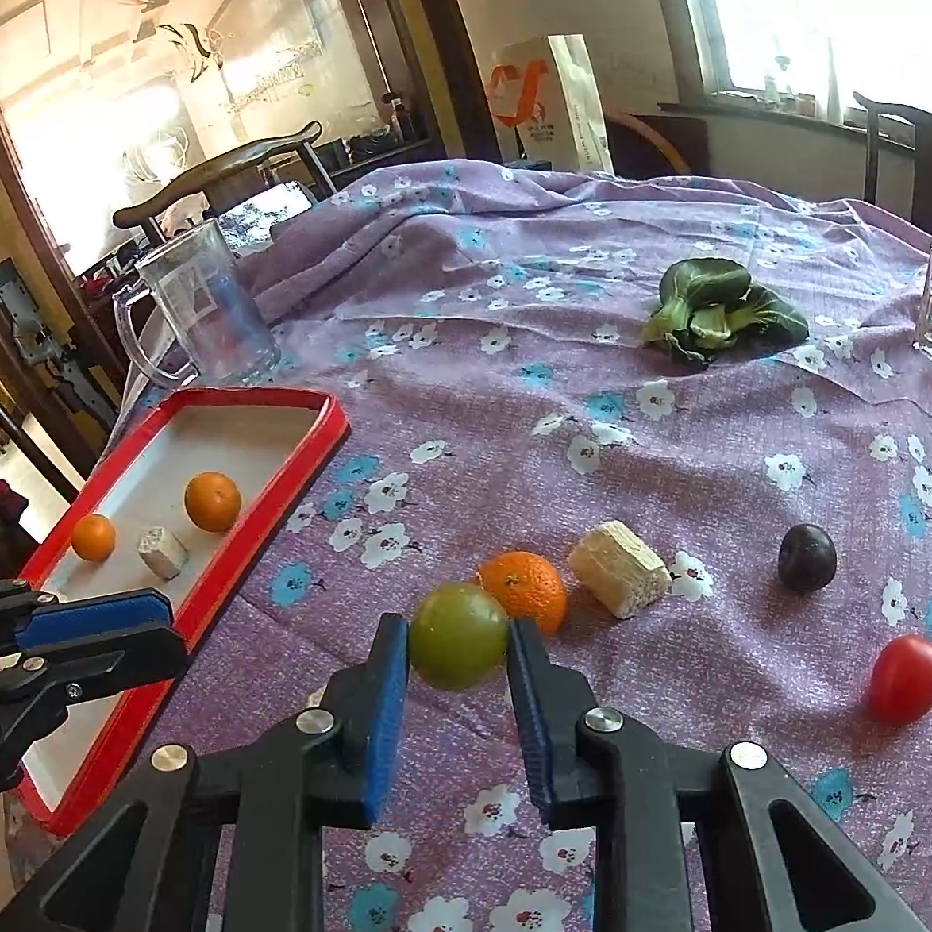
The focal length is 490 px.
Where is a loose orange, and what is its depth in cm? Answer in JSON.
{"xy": [525, 591], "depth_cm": 16.8}
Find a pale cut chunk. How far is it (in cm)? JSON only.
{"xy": [619, 568], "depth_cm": 17.0}
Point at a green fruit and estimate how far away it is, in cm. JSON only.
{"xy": [458, 634], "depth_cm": 11.5}
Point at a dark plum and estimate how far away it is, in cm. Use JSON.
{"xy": [806, 556], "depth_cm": 15.3}
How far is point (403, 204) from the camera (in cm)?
45.5
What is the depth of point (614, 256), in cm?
40.4
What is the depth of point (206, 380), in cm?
39.0
